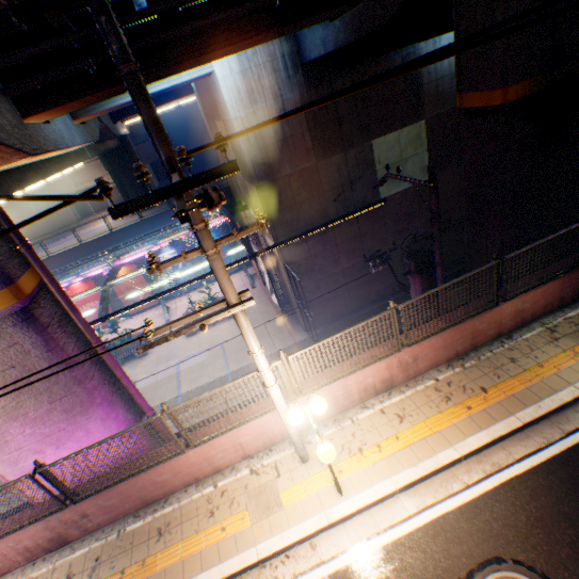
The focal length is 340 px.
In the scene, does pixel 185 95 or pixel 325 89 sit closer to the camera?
pixel 325 89

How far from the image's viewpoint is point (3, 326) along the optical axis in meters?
6.37

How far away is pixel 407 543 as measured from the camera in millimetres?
5701

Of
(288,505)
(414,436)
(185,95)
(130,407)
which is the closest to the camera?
(288,505)

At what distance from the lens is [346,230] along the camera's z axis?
61.4 ft

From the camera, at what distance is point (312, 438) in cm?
758

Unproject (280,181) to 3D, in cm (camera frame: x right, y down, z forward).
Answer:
(-44, -516, 1650)

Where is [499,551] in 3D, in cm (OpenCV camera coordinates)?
(322, 404, 531)

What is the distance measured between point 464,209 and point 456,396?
5.60 metres

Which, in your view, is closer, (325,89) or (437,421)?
(437,421)

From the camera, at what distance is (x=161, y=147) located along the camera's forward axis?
3942 millimetres

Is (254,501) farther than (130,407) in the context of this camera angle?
No

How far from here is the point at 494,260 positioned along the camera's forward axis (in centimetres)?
754

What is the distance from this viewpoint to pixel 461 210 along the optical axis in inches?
809

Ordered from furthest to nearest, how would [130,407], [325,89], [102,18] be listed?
[325,89]
[130,407]
[102,18]

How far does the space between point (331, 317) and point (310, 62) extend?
13.0m

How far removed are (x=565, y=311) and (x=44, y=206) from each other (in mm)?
50651

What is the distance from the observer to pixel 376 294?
2125cm

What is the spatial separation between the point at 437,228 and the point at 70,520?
10.8 metres

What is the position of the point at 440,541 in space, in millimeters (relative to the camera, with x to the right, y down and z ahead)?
(2468, 4121, 5614)

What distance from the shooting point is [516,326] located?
336 inches

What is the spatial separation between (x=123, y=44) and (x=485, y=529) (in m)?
8.32

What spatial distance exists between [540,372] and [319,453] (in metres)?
5.41
